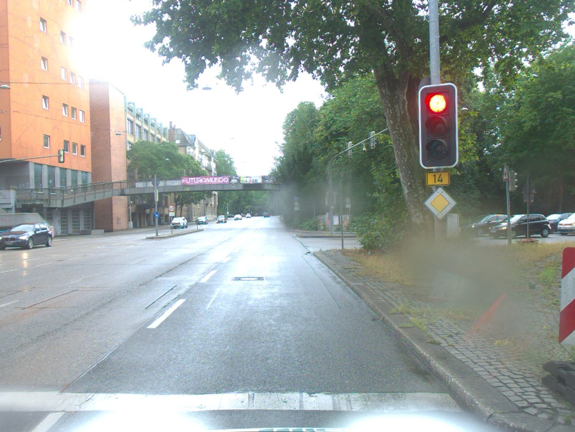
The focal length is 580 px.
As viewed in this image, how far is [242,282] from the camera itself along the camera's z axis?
13.6 meters

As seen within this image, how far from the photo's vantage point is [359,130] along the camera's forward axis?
5457cm

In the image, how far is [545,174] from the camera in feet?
183

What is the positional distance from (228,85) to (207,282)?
43.5 feet

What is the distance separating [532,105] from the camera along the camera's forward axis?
198ft

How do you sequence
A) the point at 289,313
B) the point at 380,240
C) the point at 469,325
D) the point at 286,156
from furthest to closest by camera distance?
the point at 286,156, the point at 380,240, the point at 289,313, the point at 469,325

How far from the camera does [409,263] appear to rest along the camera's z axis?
1633 centimetres

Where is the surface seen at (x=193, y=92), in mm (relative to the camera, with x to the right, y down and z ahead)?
(-3154, -3941, 19390)

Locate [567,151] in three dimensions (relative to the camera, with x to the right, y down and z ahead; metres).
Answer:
(26.75, -5.90, 55.96)

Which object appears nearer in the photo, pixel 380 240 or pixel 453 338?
pixel 453 338

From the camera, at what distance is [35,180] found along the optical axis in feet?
192

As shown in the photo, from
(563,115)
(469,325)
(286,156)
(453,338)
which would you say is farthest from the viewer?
(286,156)

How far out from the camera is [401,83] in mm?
22828

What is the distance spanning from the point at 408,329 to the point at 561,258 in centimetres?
1252

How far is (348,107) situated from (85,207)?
33747mm

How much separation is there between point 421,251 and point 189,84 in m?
9.76

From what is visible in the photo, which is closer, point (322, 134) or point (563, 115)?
point (563, 115)

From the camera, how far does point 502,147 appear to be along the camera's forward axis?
65686 mm

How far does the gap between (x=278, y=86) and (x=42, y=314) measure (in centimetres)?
2026

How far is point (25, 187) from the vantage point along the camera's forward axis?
189 feet

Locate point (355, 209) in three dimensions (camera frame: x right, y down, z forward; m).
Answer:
(6.87, -0.63, 58.52)

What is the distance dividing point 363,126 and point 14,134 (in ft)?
109

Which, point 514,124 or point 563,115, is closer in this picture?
point 563,115
